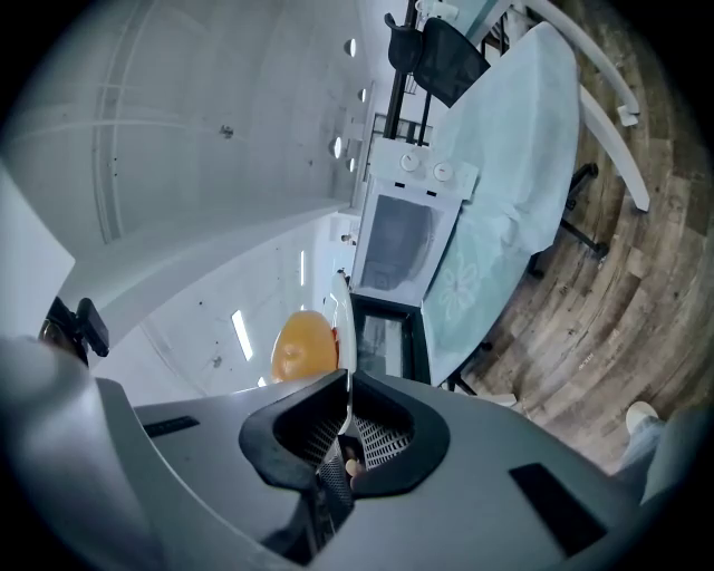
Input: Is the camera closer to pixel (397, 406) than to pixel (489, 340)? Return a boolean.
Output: true
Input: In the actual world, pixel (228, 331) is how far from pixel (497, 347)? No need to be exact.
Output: approximately 414 cm
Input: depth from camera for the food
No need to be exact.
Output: approximately 12 cm
